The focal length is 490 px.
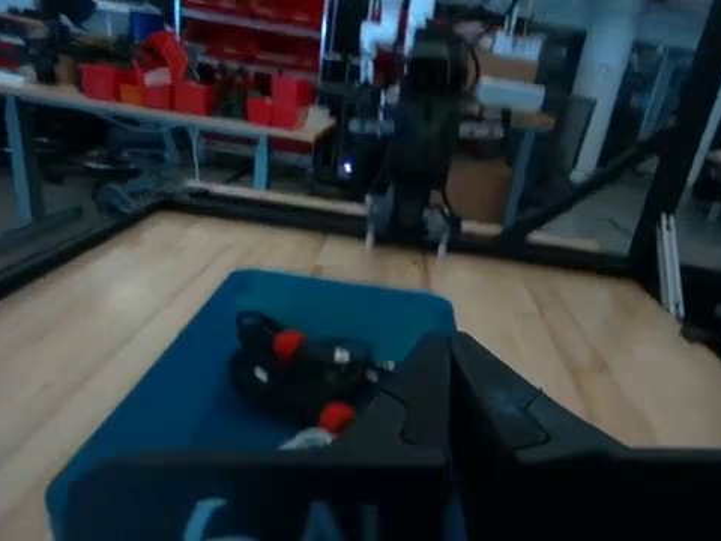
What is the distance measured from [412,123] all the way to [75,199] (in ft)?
11.651

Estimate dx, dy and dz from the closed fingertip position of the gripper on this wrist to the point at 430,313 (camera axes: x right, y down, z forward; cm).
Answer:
(3.9, 1.6, 29.9)

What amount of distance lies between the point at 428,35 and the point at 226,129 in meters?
1.804

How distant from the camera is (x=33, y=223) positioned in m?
2.918

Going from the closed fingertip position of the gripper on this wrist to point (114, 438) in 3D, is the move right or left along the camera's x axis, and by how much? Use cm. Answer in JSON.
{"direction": "left", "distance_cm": 13.7}

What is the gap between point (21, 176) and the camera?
9.262ft

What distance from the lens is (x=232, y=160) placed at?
15.355ft

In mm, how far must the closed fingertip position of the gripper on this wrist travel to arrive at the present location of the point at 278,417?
264

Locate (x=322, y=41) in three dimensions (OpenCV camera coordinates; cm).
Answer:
(-32.8, -200.7, 431.6)

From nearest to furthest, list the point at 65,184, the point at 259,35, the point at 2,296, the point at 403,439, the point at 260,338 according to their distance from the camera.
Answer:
the point at 403,439, the point at 260,338, the point at 2,296, the point at 65,184, the point at 259,35

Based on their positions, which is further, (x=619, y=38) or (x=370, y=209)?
(x=619, y=38)

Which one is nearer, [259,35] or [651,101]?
[651,101]

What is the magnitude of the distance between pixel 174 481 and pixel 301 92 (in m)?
2.381

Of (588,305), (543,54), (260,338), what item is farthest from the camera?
(543,54)

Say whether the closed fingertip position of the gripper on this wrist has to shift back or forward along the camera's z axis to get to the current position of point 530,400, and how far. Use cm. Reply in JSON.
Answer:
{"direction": "back", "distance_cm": 3.7}

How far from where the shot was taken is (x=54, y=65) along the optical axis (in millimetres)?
2481

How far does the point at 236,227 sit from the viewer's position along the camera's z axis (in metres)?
0.718

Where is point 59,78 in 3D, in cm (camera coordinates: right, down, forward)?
(-144.8, -92.6, 249.1)

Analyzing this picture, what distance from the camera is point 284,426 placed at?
0.339 meters

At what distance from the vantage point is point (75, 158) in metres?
3.866

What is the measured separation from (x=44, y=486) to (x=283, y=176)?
4.153 meters

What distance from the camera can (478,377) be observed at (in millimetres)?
79

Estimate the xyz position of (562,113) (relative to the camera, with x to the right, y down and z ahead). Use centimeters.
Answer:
(123.0, -95.7, 285.7)

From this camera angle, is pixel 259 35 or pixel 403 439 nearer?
pixel 403 439

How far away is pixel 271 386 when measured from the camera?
350mm

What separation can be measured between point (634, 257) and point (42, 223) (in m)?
3.167

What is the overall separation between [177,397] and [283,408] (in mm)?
71
